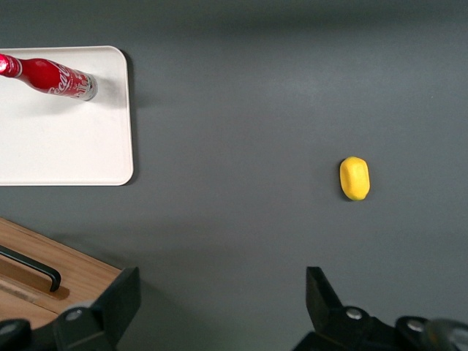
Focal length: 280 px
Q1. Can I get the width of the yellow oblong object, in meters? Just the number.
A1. 0.050

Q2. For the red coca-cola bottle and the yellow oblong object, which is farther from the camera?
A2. yellow oblong object

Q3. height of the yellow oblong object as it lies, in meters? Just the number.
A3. 0.039

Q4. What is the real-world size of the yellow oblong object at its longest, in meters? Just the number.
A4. 0.081

